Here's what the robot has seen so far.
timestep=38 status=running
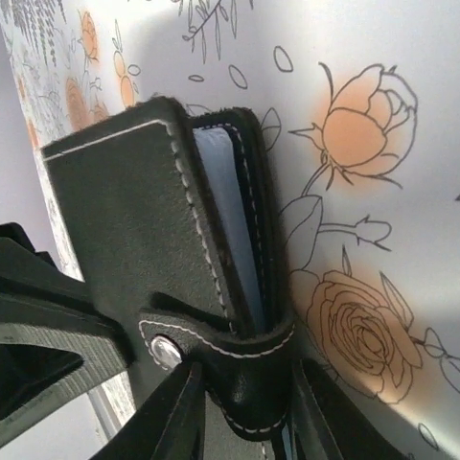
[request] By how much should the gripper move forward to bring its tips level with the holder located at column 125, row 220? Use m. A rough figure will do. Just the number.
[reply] 0.01
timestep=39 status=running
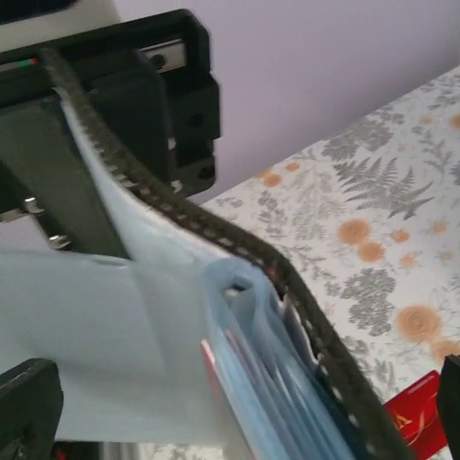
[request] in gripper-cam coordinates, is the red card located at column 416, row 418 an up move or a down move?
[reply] down
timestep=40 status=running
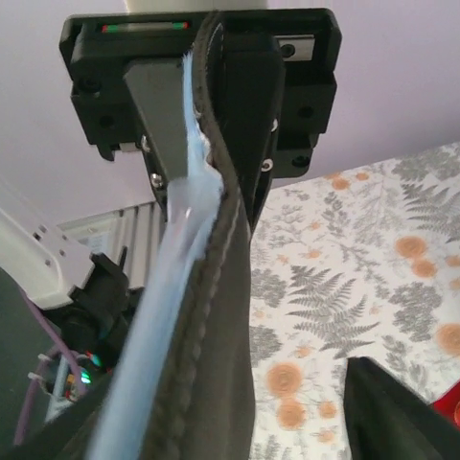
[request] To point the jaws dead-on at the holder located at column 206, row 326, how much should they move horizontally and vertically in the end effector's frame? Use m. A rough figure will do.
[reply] left: 0.01; up: 0.04
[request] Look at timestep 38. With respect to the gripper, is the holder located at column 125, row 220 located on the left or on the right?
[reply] left
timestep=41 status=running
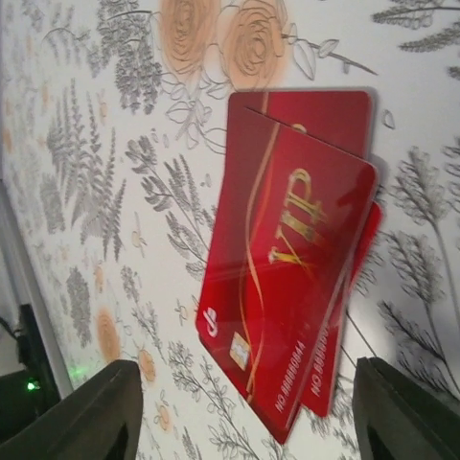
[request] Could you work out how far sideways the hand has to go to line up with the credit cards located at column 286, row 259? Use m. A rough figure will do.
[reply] right: 0.01
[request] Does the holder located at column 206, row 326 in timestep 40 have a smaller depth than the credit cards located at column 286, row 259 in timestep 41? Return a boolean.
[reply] true
